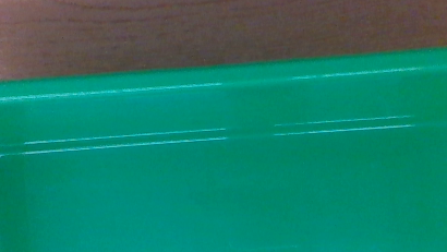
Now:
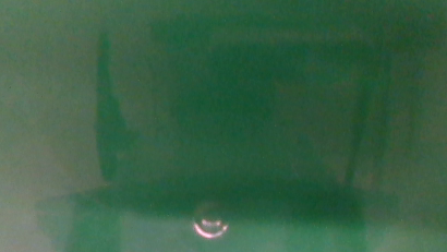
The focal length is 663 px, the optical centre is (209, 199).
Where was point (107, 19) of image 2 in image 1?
[206, 229]
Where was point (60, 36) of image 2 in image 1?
[190, 235]
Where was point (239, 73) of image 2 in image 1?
[253, 245]
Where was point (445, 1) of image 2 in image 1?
[323, 218]
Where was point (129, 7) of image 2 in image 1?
[214, 224]
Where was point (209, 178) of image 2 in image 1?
out of view
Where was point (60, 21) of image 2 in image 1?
[190, 230]
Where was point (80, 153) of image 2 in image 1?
out of view
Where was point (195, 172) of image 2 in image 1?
out of view
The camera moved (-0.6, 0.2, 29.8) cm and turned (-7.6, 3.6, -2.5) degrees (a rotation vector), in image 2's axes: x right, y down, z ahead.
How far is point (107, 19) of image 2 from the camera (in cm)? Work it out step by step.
Same point in image 1: (206, 229)
Lens distortion: small
Corrected for the turn = (206, 229) rotated by (7.6, -3.6, 2.5) degrees = (165, 140)
Shift in y = 140 - 19 = 121 px
Pixels from centre = 140 - 199 = -59 px
Depth = (focal length * move down - pixels from centre * move ahead) / shift = (663 * 0.2 - (-59) * 29.8) / 121 = (132.6 - (-1758.2)) / 121 = 1890.8 / 121 = 15.6 cm
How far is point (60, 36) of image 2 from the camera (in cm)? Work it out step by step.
Same point in image 1: (190, 235)
Lens distortion: small
Corrected for the turn = (190, 235) rotated by (7.6, -3.6, 2.5) degrees = (148, 145)
Shift in y = 145 - 36 = 109 px
Pixels from centre = 145 - 199 = -54 px
Depth = (focal length * move down - pixels from centre * move ahead) / shift = (663 * 0.2 - (-54) * 29.8) / 109 = (132.6 - (-1609.2)) / 109 = 1741.8 / 109 = 16.0 cm
